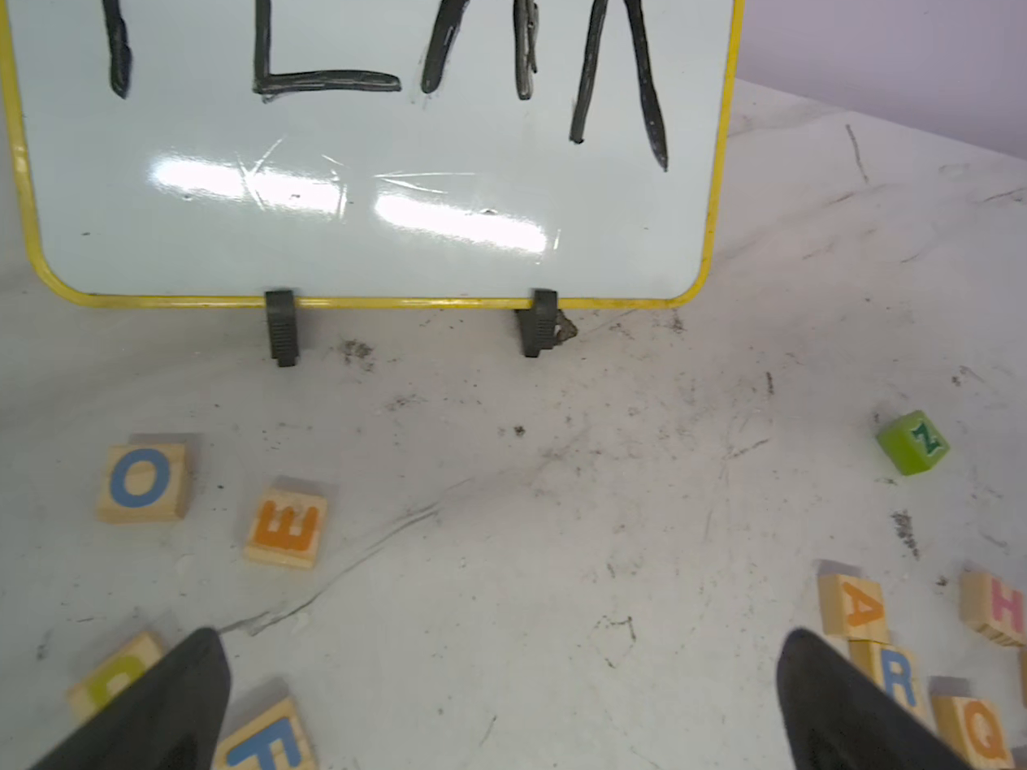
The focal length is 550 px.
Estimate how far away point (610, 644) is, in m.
0.274
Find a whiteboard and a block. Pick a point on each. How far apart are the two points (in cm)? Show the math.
Whiteboard: at (200, 193), depth ≈ 25.7 cm
Block: at (265, 762), depth ≈ 20.8 cm
Difference in the image plane ≈ 22.2 cm
Depth difference = 25.7 - 20.8 = 4.9 cm
Straight-line distance = √(difference in the image plane² + depth difference²) = √(22.2² + 4.9²) = 22.7 cm
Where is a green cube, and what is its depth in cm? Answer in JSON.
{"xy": [915, 444], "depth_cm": 35.7}
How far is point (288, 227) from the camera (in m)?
0.270
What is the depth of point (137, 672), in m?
0.210
